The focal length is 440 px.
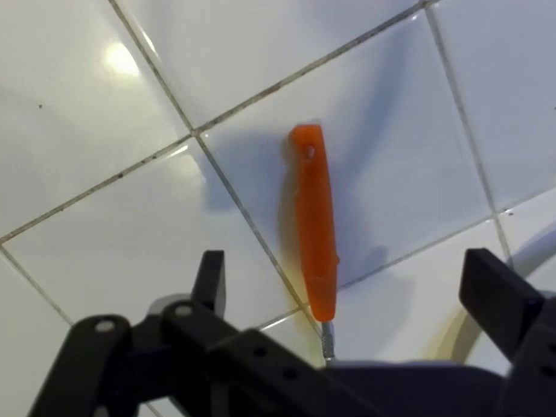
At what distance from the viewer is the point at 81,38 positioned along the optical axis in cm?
17.8

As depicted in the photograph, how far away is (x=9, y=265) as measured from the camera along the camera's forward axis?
0.713 feet

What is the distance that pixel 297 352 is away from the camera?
0.260 meters

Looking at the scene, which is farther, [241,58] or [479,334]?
[479,334]

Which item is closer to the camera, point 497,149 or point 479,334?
point 497,149

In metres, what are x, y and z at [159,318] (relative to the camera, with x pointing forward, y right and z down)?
(0.113, -0.031, 0.028)

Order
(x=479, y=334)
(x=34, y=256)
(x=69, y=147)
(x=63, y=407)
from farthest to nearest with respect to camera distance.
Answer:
1. (x=479, y=334)
2. (x=34, y=256)
3. (x=69, y=147)
4. (x=63, y=407)

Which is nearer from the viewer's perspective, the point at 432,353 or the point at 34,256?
the point at 34,256

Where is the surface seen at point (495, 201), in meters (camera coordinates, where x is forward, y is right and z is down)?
(0.232, 0.111, -0.003)

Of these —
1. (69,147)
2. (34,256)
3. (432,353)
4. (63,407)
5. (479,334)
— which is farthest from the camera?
(432,353)

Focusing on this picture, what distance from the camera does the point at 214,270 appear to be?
0.455ft

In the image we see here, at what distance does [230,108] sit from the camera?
197 mm

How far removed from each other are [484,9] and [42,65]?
0.613 ft

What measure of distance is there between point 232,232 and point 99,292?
78 mm

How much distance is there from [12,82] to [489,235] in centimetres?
24.0

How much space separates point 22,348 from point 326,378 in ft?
0.725

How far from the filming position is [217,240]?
224mm

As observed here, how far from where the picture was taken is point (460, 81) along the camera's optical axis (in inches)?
8.01

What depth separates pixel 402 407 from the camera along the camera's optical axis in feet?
0.278

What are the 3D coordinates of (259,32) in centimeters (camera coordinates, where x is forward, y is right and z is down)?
(18.5, -0.8, -7.3)

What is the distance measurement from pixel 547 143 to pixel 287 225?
0.133 meters

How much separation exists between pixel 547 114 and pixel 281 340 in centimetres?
17.8

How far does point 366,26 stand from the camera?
0.619ft
